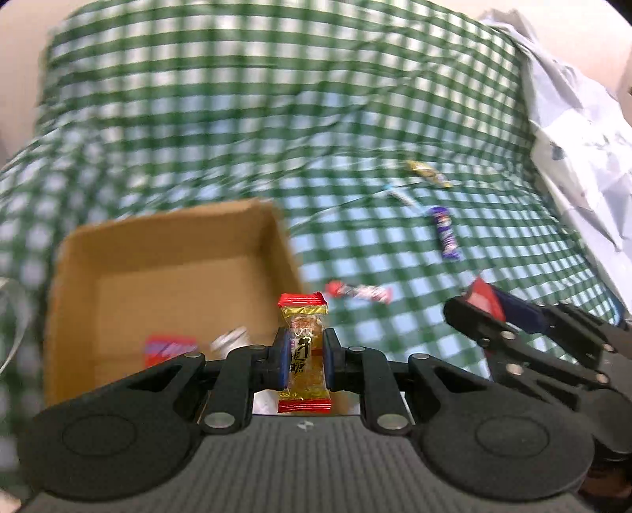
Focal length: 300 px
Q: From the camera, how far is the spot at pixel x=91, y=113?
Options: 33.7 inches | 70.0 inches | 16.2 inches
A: 16.2 inches
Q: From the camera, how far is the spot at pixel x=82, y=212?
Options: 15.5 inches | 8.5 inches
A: 15.5 inches
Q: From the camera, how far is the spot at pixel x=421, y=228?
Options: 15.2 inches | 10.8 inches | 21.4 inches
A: 21.4 inches
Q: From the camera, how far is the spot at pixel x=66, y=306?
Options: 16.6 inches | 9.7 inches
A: 9.7 inches
